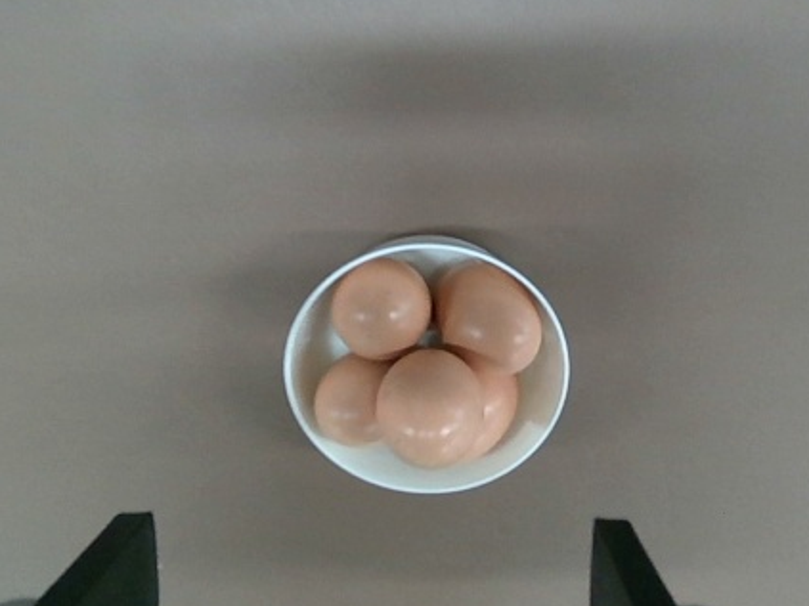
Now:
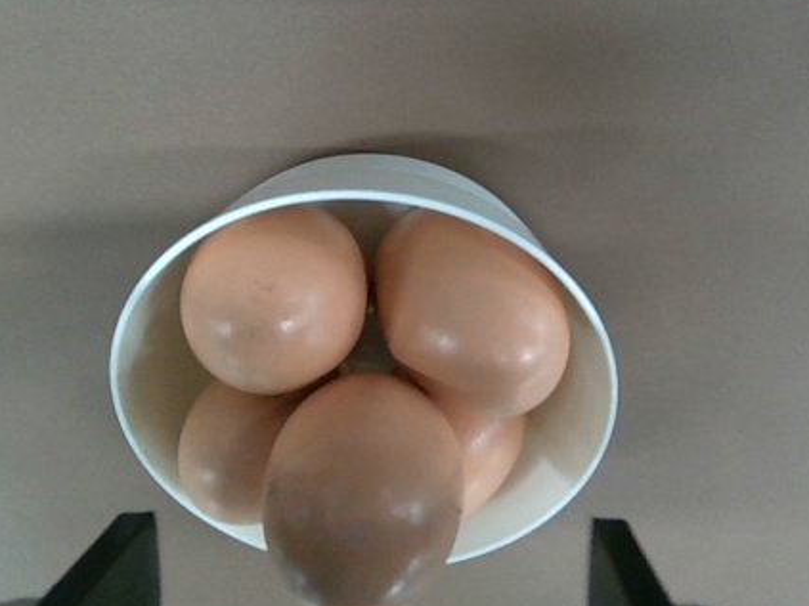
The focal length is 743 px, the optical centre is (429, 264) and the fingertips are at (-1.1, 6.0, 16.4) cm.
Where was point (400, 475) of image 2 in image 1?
[451, 394]
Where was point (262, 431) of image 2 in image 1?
[372, 382]
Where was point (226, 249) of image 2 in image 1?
[361, 276]
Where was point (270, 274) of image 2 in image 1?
[385, 289]
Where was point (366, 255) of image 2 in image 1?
[430, 288]
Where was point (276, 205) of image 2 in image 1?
[386, 253]
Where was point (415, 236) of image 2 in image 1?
[458, 275]
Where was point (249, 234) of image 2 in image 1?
[373, 269]
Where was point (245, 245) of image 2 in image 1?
[371, 274]
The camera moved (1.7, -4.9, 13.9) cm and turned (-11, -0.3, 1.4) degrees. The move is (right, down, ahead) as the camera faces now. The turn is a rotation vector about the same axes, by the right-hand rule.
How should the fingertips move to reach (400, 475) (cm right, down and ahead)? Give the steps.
Same point in image 1: (451, 394)
Lens distortion: small
Corrected for the turn = (451, 394) rotated by (11, 0.3, -1.4) degrees = (456, 249)
Disparity in y = 249 - 475 = -226 px
Pixels from centre = 249 - 264 = -15 px
Depth = (focal length * move down - pixels from centre * move ahead) / disparity = (743 * (-4.9) - (-15) * 13.9) / (-226) = (-3640.7 - (-208.5)) / (-226) = -3432.2 / (-226) = 15.2 cm
Right of the camera = (x - centre x) * depth / focal length = (400 - 429) * 15.2 / 743 = -0.6 cm
Down from the camera = (y - centre y) * depth / focal length = (475 - 264) * 15.2 / 743 = 4.3 cm
Offset = (right, down, depth) - fingertips = (-0.6, 4.3, 15.2) - (-1.1, 6.0, 16.4) = (0.5, -1.7, -1.2) cm
Would closing now pinch that exact spot? maybe
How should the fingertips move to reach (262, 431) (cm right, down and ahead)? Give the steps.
Same point in image 1: (372, 382)
Lens distortion: small
Corrected for the turn = (372, 382) rotated by (11, 0.3, -1.4) degrees = (378, 240)
Disparity in y = 240 - 431 = -191 px
Pixels from centre = 240 - 264 = -24 px
Depth = (focal length * move down - pixels from centre * move ahead) / disparity = (743 * (-4.9) - (-24) * 13.9) / (-191) = (-3640.7 - (-333.6)) / (-191) = -3307.1 / (-191) = 17.3 cm
Right of the camera = (x - centre x) * depth / focal length = (262 - 429) * 17.3 / 743 = -3.9 cm
Down from the camera = (y - centre y) * depth / focal length = (431 - 264) * 17.3 / 743 = 3.9 cm
Offset = (right, down, depth) - fingertips = (-3.9, 3.9, 17.3) - (-1.1, 6.0, 16.4) = (-2.8, -2.1, 0.9) cm
Would closing now pinch that exact spot? no
